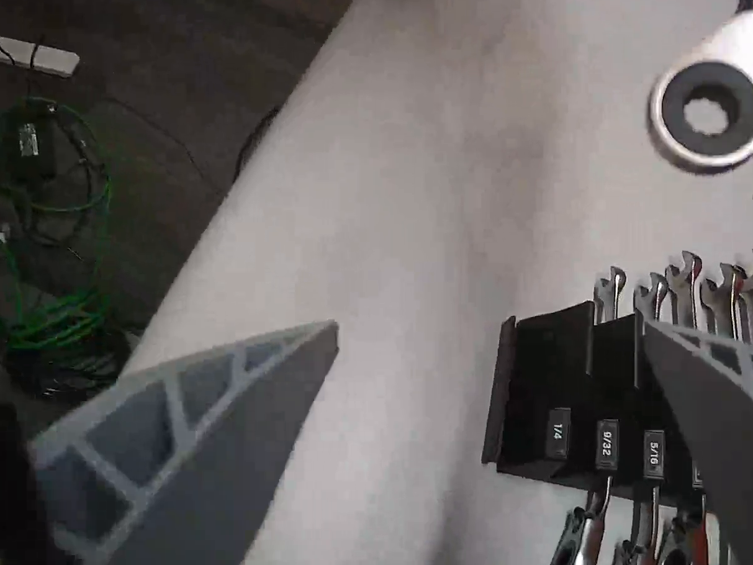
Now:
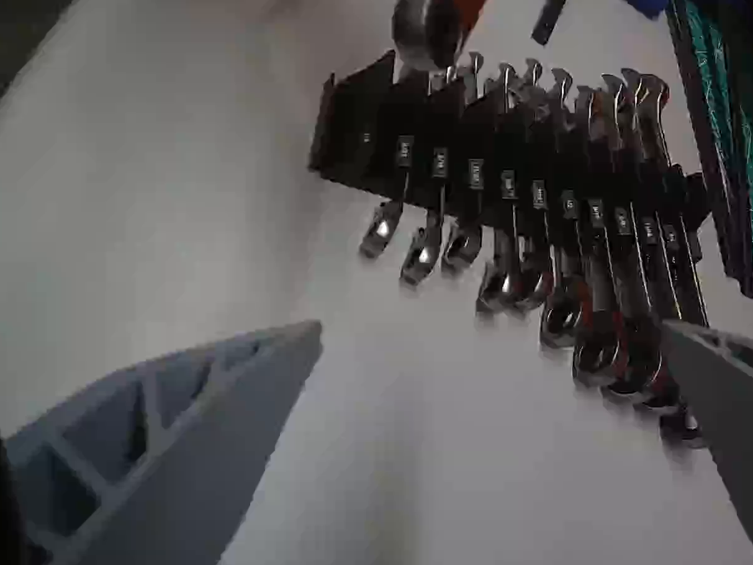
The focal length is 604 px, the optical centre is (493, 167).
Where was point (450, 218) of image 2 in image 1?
[663, 515]
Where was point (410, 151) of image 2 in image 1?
[615, 444]
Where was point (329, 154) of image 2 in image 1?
[511, 444]
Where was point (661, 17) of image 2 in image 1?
out of view
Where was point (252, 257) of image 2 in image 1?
out of view
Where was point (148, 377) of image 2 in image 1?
on the gripper
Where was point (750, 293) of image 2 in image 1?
out of view
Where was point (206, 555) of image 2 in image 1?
on the gripper
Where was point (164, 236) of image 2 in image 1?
out of view
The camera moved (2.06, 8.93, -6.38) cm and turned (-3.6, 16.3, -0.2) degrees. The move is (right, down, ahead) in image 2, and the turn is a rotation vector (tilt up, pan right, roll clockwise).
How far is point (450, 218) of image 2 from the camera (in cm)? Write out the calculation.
Same point in image 1: (663, 515)
Lens distortion: too large to triangulate
Depth ≈ 29.2 cm
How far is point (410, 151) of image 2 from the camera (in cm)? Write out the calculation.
Same point in image 1: (615, 444)
Lens distortion: too large to triangulate
Depth ≈ 27.3 cm
